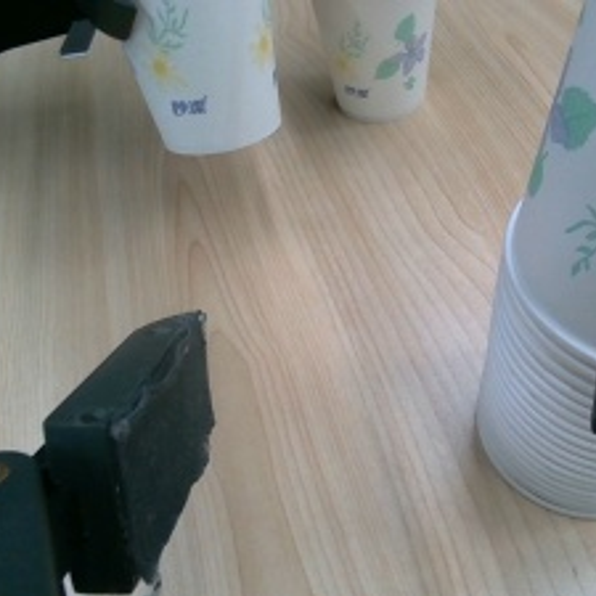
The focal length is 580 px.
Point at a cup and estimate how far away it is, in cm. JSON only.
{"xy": [199, 46], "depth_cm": 21.0}
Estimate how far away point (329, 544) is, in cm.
19.9
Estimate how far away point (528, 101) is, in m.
0.328
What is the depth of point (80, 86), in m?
0.386
